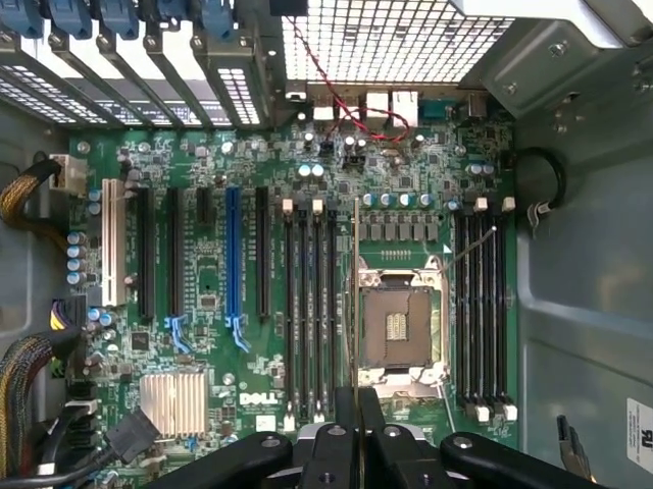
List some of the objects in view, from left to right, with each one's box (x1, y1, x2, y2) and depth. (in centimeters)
black cable connector: [0, 408, 160, 489], 23.3 cm
green motherboard: [68, 119, 518, 489], 28.1 cm
white expansion slot: [101, 179, 127, 307], 27.0 cm
black RAM slot: [136, 188, 156, 321], 28.0 cm
silver heat sink: [140, 373, 208, 438], 27.9 cm
black RAM slot: [166, 188, 185, 317], 28.2 cm
black RAM slot: [196, 187, 214, 226], 28.2 cm
blue expansion slot: [225, 187, 250, 352], 28.3 cm
black RAM slot: [255, 187, 270, 322], 28.2 cm
black RAM slot: [284, 215, 295, 402], 28.6 cm
black RAM slot: [313, 215, 324, 405], 28.5 cm
black RAM slot: [326, 208, 338, 413], 28.1 cm
black RAM slot: [455, 213, 469, 406], 29.3 cm
black RAM slot: [467, 215, 481, 399], 29.3 cm
black RAM slot: [481, 214, 496, 405], 29.4 cm
black RAM slot: [494, 219, 507, 396], 29.6 cm

